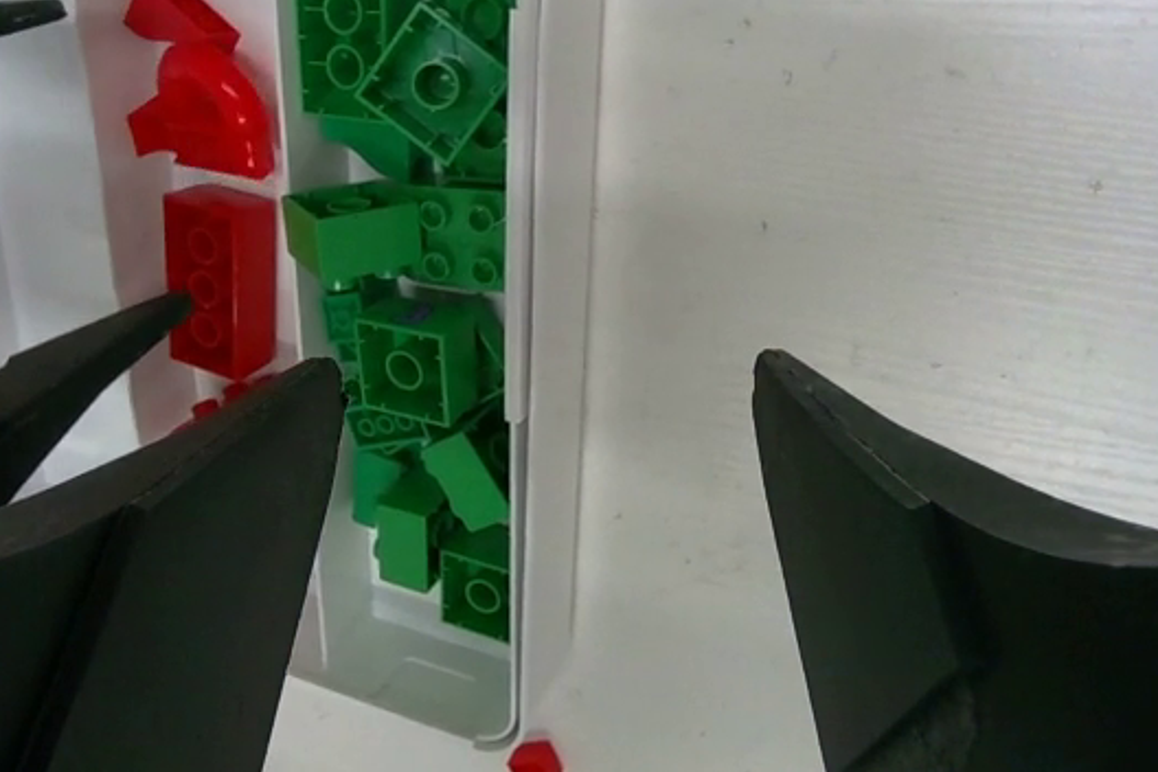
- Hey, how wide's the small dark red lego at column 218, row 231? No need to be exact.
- about 4 cm
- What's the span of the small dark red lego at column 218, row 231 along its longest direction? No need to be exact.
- about 7 cm
